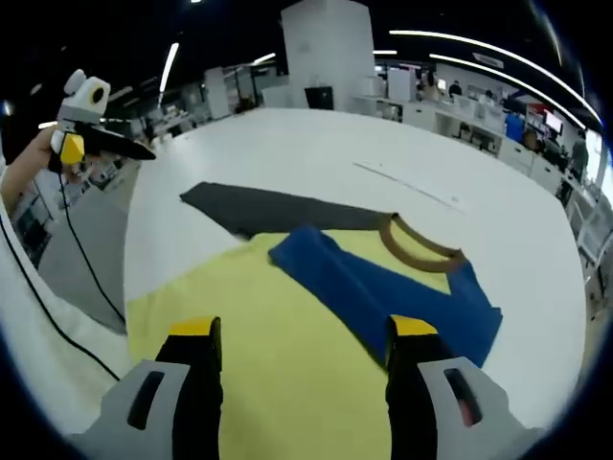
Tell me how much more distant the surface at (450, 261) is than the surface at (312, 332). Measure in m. 0.035 m.
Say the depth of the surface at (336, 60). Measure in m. 2.078 m.
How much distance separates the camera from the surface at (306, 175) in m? 0.446 m.
